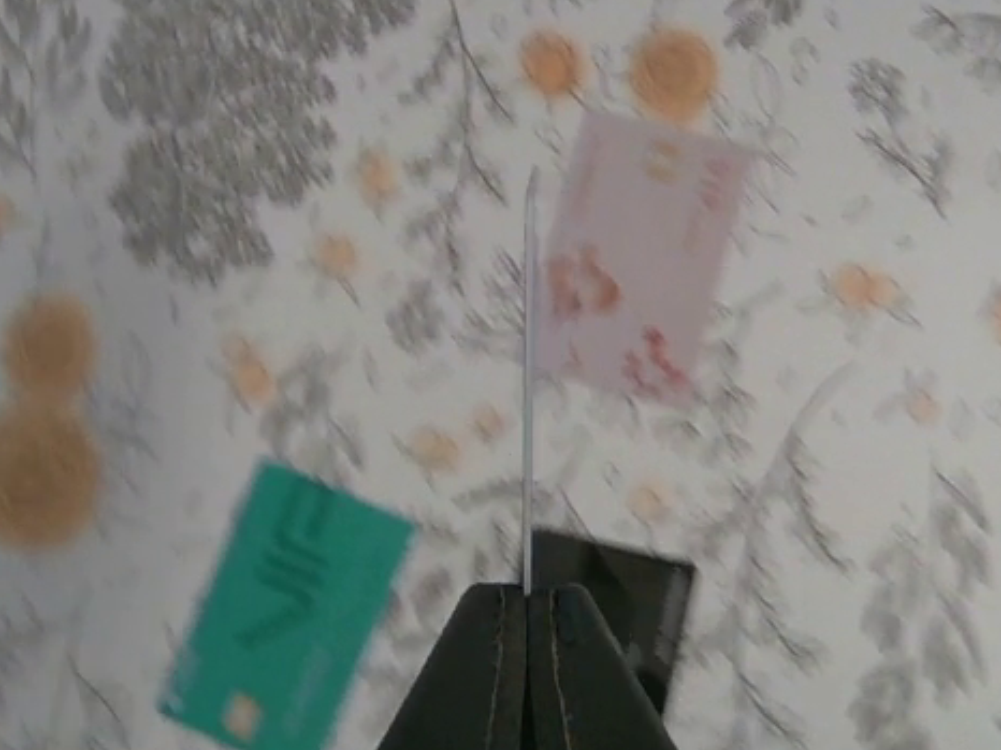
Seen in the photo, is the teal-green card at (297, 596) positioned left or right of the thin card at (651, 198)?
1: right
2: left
2

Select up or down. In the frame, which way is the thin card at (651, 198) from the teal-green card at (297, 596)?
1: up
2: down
1

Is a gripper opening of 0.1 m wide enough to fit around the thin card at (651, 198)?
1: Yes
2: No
1

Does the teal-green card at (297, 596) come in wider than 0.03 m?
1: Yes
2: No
1

